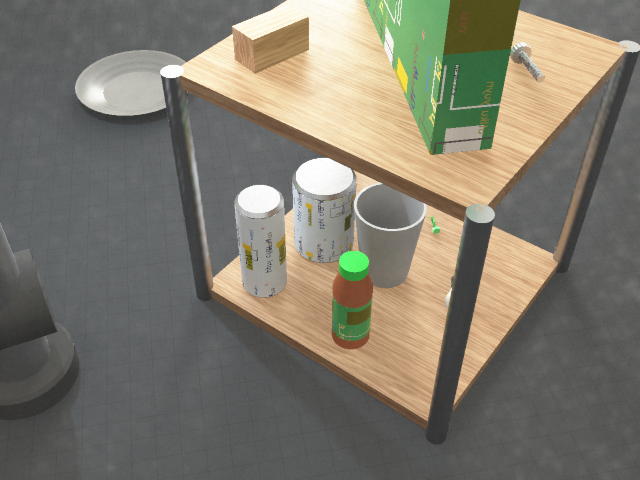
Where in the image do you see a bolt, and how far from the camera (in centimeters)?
(524, 57), 71.3 centimeters

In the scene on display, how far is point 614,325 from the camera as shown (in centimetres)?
90.3

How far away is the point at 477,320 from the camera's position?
88.8 centimetres

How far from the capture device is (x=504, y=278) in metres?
0.93

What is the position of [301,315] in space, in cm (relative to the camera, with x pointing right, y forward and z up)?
(-2.1, 89.2, -8.6)

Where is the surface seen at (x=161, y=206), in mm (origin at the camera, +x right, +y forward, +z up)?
(-212, 1046, 45)

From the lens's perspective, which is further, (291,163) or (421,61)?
(291,163)

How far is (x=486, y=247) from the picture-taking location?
59.8 cm

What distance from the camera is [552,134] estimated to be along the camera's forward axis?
0.66 m

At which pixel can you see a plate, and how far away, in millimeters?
[125, 82], 1250 millimeters

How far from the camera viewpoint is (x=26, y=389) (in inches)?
31.34

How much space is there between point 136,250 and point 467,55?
558 millimetres

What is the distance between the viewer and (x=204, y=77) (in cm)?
71.1

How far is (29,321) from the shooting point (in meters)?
0.74

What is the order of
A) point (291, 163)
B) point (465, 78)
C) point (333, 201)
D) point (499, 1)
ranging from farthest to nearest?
point (291, 163) → point (333, 201) → point (465, 78) → point (499, 1)

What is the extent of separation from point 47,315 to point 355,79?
36.8cm

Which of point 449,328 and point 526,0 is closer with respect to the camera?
point 449,328

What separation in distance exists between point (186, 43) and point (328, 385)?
2.438 ft

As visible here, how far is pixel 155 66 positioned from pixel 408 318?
65.1 centimetres
